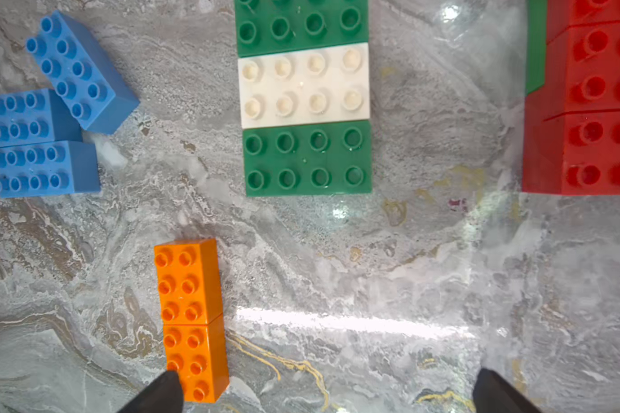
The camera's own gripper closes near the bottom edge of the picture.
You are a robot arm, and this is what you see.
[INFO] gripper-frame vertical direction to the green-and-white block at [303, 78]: up
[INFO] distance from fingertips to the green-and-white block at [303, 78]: 122 millimetres
